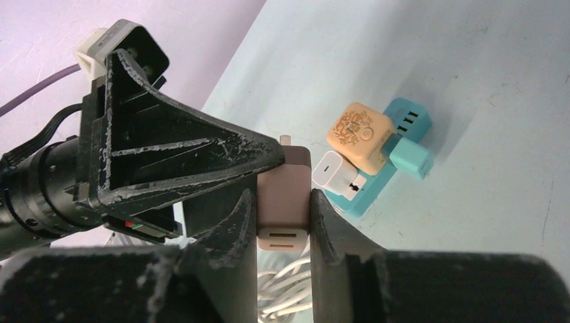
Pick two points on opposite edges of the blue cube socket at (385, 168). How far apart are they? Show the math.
Actual span ≈ 15.1 cm
Edges: (351, 215), (427, 113)
Span in pixels = sqrt((427 - 351)^2 + (215 - 113)^2) = 127 px
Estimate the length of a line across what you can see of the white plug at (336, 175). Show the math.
Actual span ≈ 6.0 cm
Edges: (319, 162), (357, 191)
Span in pixels = sqrt((357 - 319)^2 + (191 - 162)^2) = 48 px
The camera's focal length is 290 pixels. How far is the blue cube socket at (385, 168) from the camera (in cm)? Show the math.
Distance = focal length * actual span / span in pixels = 290 * 15.1 / 127 = 34.5 cm
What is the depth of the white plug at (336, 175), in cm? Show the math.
Distance = focal length * actual span / span in pixels = 290 * 6.0 / 48 = 36.2 cm
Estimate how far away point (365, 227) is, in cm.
35.8
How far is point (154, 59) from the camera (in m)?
0.230
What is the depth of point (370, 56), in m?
0.462
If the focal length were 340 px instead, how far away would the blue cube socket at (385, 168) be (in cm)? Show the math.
Distance = focal length * actual span / span in pixels = 340 * 15.1 / 127 = 40.4 cm
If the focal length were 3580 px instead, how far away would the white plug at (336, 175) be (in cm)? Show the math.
Distance = focal length * actual span / span in pixels = 3580 * 6.0 / 48 = 447.5 cm
